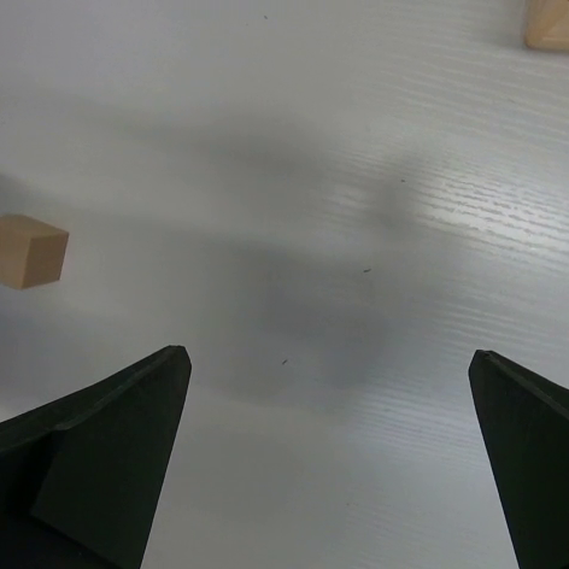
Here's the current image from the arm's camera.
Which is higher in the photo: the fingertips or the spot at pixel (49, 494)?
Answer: the fingertips
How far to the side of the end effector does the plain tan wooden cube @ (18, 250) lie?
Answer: 155 millimetres left
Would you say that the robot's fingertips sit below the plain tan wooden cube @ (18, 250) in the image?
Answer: yes
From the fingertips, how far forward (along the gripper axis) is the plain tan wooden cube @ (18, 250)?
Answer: approximately 92 millimetres
